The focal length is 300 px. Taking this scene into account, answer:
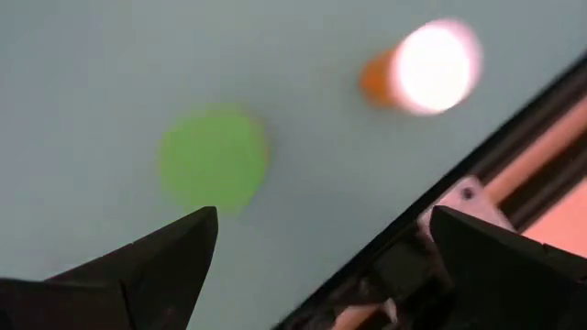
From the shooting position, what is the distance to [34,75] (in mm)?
190

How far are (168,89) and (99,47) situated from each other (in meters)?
0.05

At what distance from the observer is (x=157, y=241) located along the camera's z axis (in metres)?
0.07

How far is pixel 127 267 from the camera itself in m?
0.06

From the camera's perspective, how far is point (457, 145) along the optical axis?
9.20 inches

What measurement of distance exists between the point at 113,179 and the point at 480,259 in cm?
22.0

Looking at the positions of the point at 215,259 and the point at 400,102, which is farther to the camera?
the point at 215,259

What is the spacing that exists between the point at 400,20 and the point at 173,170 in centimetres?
19.5

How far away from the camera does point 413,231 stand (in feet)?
0.74

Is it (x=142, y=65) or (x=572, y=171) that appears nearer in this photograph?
(x=142, y=65)

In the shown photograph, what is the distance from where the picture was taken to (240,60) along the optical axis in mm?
204

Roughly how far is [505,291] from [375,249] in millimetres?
164

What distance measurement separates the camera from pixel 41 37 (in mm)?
186

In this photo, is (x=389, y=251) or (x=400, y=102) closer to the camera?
(x=400, y=102)

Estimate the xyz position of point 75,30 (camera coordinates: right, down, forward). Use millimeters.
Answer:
(-140, -86, 188)

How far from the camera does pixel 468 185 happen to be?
22.6 cm

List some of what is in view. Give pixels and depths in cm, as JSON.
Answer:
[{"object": "green-capped bottle", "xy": [213, 158], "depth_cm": 21.4}, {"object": "orange bottle", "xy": [426, 67], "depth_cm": 15.4}]

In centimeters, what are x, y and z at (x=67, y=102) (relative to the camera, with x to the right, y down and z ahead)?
(-15.1, -4.2, 19.5)
